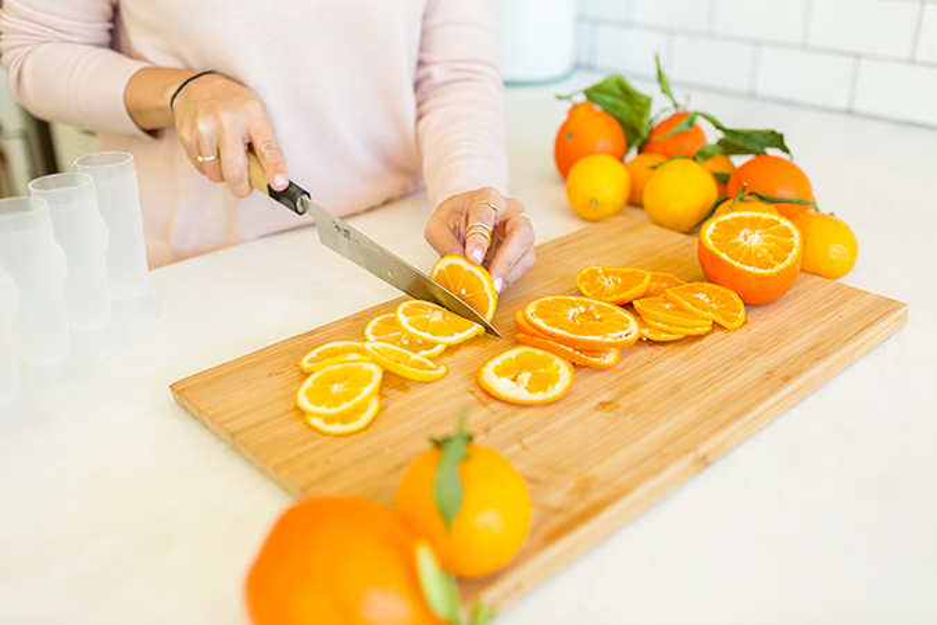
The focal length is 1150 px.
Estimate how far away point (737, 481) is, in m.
0.699
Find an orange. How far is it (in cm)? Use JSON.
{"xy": [475, 513], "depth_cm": 59.1}
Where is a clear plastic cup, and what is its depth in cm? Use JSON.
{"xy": [122, 234], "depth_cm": 84.0}
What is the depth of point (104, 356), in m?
0.822
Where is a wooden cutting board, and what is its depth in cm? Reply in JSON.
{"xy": [567, 434], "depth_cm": 71.7}
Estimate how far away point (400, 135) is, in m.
1.088
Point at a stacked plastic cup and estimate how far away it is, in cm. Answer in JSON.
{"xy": [82, 261], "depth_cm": 79.5}
